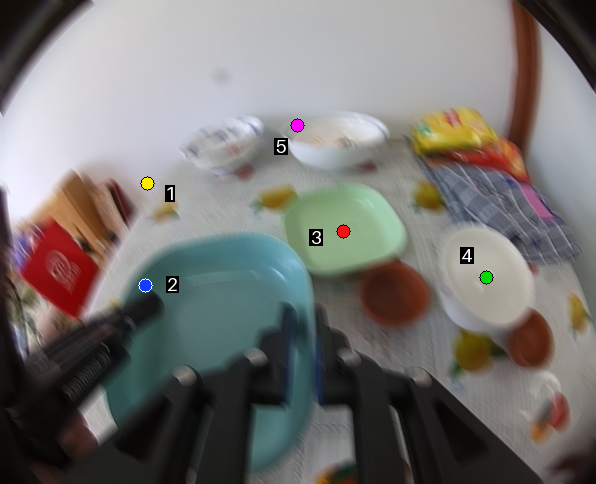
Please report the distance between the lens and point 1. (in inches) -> about 24 in
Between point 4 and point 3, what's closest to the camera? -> point 4
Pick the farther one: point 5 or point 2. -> point 5
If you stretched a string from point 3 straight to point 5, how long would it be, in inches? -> about 11 in
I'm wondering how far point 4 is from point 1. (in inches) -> about 34 in
